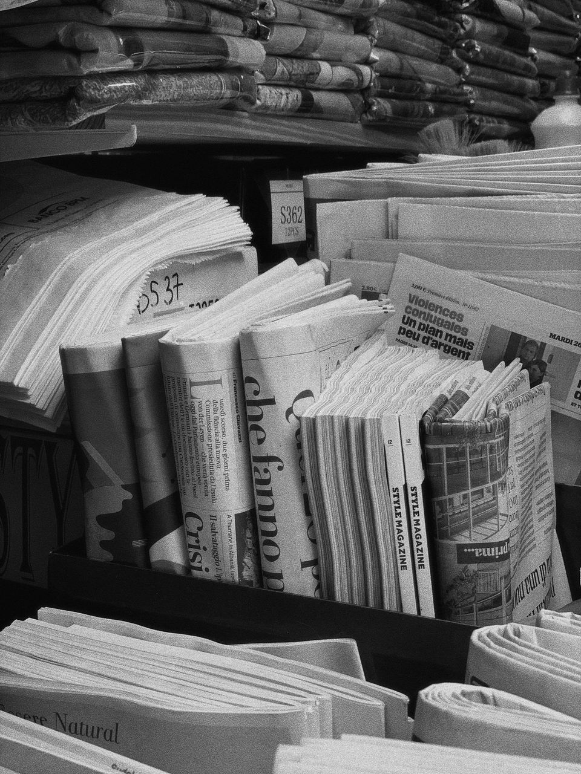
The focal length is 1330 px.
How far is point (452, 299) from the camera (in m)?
1.32
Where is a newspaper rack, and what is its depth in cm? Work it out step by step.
Location: (262, 618)
Edges: (48, 571), (463, 658)
Apparent span = √((463 − 48)² + (658 − 571)²) = 424 px
Real span ≈ 37.0 cm
Distance from the camera = focal length × real span / apparent span = 1330 × 37.0 / 424 = 116.1 cm
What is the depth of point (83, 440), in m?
1.22
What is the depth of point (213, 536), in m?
1.19
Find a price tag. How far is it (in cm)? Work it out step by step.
Location: (287, 211)
Edges: (285, 180), (288, 242)
Apparent span = √((288 − 285)² + (242 − 180)²) = 62 px
Real span ≈ 8.9 cm
Distance from the camera = focal length × real span / apparent span = 1330 × 8.9 / 62 = 190.9 cm
